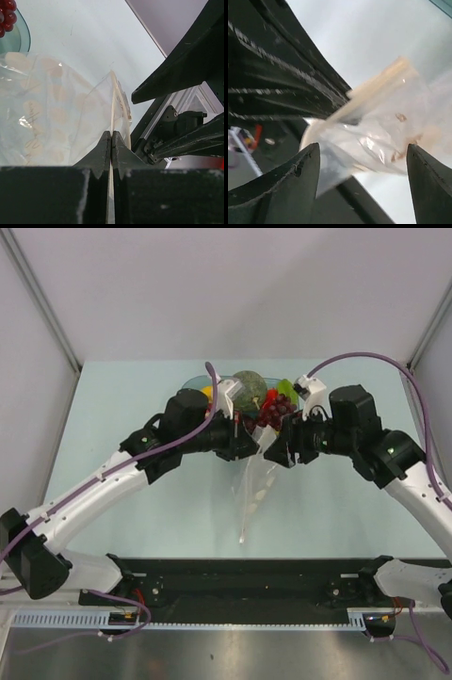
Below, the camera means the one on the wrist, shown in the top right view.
- I'm trying to tell which is farther from the camera, point 355,10 or point 242,93.
- Point 355,10, I'd say.
- Check which of point 361,78 and point 310,184 is farther from the camera.
- Looks like point 361,78.
- Find the depth of point 349,72. A rough figure will do.
- Estimated at 20 in.
- How far are point 310,184 and point 355,10 from each other? A rough figure will do.
- Close to 18 in.
- Could you estimate how far point 361,24 is from the camera? A rough figure will do.
- Around 20 in.
